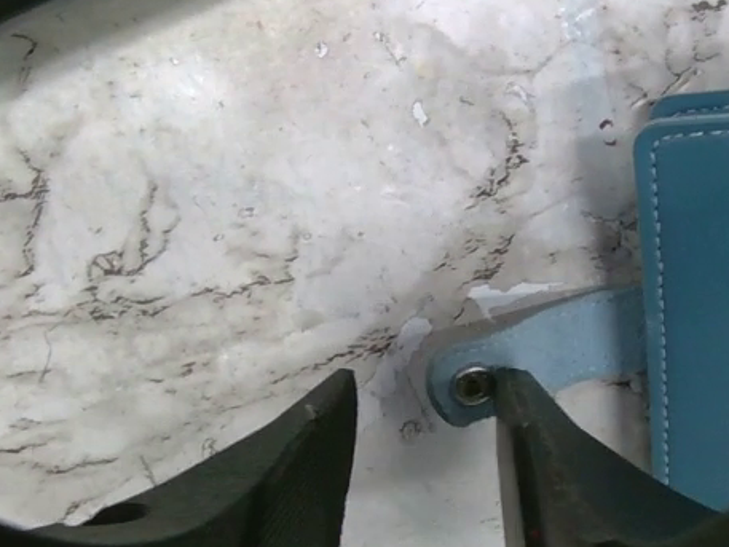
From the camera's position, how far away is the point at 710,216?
12.2 centimetres

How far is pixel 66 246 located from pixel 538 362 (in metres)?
0.108

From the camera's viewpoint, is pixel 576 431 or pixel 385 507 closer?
pixel 576 431

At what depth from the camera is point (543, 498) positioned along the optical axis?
0.079 meters

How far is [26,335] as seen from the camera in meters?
0.170

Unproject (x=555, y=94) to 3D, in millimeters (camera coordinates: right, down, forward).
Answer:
(41, -38, 143)

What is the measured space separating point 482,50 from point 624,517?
0.340ft

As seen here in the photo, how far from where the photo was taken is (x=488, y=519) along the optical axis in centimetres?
17.3

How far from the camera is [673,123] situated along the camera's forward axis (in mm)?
118

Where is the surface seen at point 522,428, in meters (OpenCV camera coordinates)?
(0.025, 0.024, 0.104)

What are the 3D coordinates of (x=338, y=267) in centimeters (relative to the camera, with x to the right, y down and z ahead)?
(-0.5, -0.1, 15.8)

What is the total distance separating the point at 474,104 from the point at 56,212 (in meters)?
0.094

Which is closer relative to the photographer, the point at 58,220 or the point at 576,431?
the point at 576,431

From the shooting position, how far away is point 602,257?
151mm

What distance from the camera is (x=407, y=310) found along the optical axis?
0.159m

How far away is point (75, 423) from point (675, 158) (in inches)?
5.84

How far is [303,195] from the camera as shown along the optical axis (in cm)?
15.4

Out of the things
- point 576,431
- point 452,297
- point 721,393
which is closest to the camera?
point 576,431

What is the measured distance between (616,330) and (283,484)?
0.304 feet

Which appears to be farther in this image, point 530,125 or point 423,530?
point 423,530

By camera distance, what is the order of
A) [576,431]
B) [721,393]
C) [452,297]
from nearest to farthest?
[576,431] → [721,393] → [452,297]

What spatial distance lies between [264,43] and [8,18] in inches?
1.79

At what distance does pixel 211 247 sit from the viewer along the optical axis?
0.160 metres
